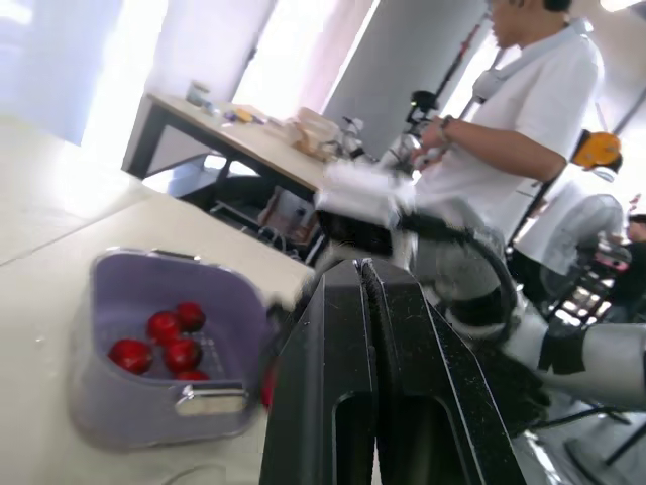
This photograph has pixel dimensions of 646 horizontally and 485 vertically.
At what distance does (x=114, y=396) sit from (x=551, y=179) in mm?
969

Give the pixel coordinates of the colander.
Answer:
(121,293)

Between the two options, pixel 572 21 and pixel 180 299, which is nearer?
pixel 180 299

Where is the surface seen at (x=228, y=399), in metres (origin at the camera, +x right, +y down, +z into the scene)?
(-0.062, 0.102, 0.255)

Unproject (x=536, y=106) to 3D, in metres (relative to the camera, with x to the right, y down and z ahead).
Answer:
(0.486, -0.309, 0.900)

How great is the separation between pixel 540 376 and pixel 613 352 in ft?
0.22

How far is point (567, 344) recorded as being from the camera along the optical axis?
1.141 ft

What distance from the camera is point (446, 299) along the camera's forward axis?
304 mm

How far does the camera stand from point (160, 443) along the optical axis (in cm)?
27.4

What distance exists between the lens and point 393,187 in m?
0.18

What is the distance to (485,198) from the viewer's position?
3.234 ft

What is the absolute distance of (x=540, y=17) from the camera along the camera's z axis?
3.102ft

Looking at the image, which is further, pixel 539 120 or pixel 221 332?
pixel 539 120

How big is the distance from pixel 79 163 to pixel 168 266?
14.67 inches

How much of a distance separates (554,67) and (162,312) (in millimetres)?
982

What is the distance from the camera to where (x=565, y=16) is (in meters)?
0.94

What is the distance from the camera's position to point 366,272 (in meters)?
0.08

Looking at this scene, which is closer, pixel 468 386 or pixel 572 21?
pixel 468 386
